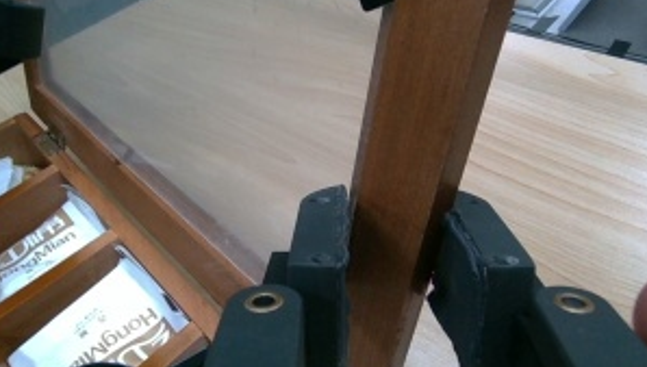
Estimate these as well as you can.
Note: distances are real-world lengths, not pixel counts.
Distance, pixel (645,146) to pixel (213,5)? roughly 231 mm
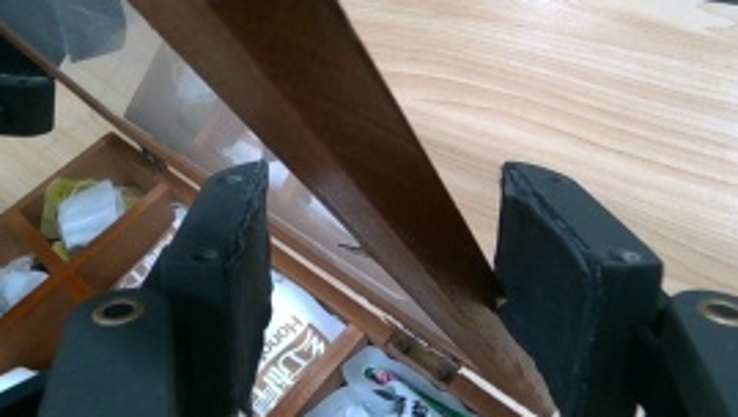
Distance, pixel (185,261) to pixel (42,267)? roughly 253 mm
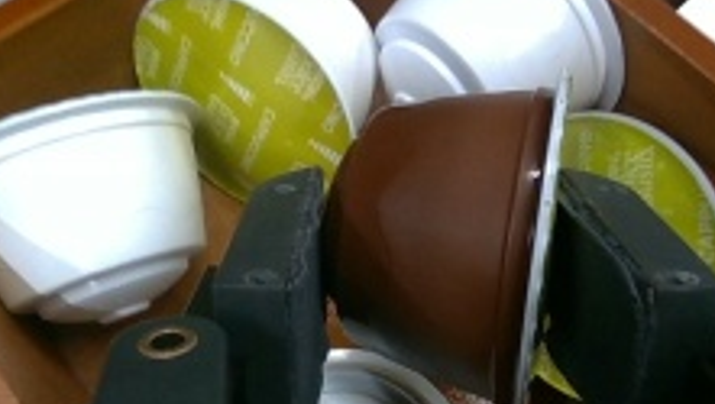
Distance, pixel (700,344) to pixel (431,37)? roughly 82 mm
